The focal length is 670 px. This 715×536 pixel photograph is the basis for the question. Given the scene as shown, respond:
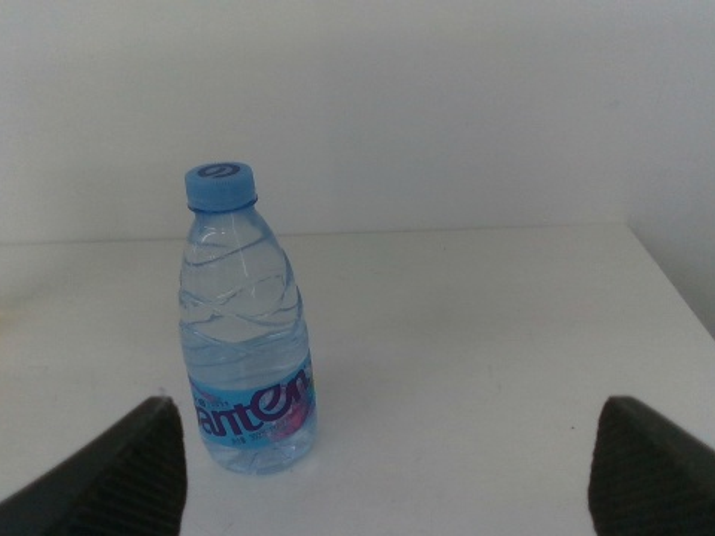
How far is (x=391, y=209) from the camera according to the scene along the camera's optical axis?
2.110 feet

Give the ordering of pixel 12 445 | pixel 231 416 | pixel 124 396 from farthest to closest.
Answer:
pixel 124 396
pixel 12 445
pixel 231 416

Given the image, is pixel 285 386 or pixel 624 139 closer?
pixel 285 386

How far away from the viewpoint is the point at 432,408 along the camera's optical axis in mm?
410

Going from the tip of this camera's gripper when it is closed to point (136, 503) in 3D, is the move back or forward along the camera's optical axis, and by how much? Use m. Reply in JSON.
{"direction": "back", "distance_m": 0.022}

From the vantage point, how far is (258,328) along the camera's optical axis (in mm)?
326

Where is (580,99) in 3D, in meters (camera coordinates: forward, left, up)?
(0.589, -0.192, 0.146)

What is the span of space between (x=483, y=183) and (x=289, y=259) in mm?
193

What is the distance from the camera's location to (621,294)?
0.533 metres

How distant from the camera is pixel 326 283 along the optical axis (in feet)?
1.852

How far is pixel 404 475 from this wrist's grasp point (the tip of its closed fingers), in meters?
0.255

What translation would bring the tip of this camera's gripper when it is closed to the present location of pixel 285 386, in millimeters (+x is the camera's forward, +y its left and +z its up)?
(225, 42, -28)

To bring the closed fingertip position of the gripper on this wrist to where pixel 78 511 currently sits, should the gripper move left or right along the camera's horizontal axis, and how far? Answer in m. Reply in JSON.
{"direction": "left", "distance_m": 0.038}

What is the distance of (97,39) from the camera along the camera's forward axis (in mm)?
578

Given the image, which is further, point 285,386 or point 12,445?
point 12,445

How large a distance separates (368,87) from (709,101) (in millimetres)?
292

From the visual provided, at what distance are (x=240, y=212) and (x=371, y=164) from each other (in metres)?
0.325

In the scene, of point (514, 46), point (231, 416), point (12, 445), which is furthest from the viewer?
point (514, 46)

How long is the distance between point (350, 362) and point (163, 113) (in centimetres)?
30.5

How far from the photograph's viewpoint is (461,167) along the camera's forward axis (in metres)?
0.622

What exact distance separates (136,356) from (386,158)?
0.285 metres

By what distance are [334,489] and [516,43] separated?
15.76 inches

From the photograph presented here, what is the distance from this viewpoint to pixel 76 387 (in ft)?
1.462

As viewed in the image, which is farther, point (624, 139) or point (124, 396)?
point (624, 139)

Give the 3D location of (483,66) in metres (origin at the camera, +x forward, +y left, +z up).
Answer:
(0.578, -0.107, 0.172)

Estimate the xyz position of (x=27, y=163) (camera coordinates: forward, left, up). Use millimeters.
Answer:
(635, 313, 100)

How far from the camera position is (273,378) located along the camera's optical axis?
338 mm
